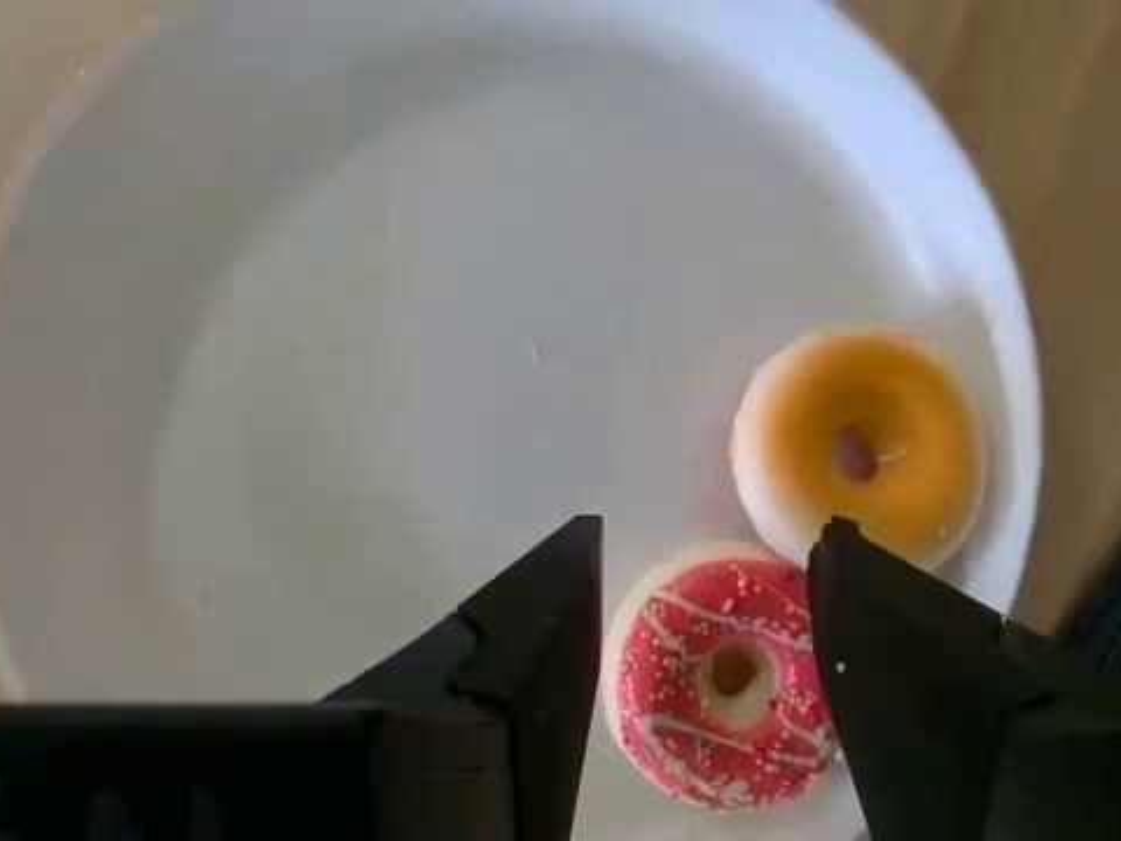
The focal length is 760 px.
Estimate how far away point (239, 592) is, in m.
0.156
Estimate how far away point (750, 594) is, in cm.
14.6
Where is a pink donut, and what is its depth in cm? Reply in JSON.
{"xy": [715, 704], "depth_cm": 14.8}
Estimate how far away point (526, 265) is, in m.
0.164
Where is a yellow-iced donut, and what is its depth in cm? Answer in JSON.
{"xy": [860, 447], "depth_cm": 15.0}
